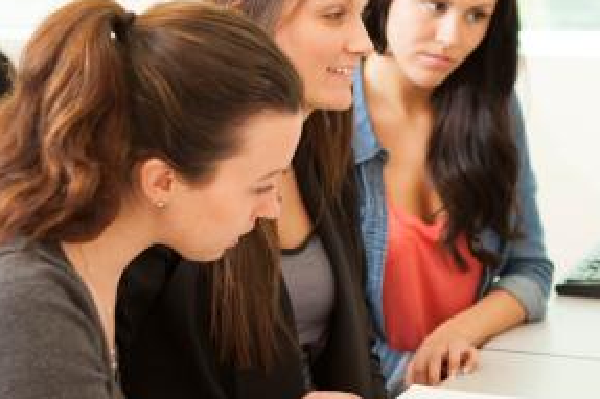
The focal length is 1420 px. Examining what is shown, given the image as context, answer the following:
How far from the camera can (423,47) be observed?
7.23 feet

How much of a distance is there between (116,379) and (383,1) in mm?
1040

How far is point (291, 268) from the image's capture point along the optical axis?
1859 millimetres

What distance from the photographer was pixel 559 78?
4.26 m

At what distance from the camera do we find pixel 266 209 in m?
1.37

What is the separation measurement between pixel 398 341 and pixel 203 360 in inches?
26.3

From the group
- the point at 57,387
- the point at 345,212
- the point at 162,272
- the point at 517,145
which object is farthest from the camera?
the point at 517,145

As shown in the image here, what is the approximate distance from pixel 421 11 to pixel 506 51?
0.66 feet

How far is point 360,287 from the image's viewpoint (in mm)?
1960

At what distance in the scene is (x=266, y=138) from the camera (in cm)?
133

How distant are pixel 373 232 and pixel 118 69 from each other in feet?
3.24

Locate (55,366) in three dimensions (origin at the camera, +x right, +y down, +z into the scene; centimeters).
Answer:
(-20, 13, 116)

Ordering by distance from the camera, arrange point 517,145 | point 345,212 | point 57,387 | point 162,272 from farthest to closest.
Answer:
1. point 517,145
2. point 345,212
3. point 162,272
4. point 57,387

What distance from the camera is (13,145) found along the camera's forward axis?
4.21 feet

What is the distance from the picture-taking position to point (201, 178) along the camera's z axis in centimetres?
131

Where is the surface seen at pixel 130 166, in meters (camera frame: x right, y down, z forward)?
(-0.15, -0.03, 1.29)

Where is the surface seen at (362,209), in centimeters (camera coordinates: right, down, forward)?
(10, 2, 221)

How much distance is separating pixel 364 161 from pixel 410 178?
11 cm

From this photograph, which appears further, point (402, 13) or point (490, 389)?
point (402, 13)

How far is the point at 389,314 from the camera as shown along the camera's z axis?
2250 mm

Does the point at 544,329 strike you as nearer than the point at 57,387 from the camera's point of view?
No

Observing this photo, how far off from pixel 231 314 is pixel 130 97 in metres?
0.43

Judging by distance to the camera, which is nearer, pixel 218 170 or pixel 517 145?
pixel 218 170
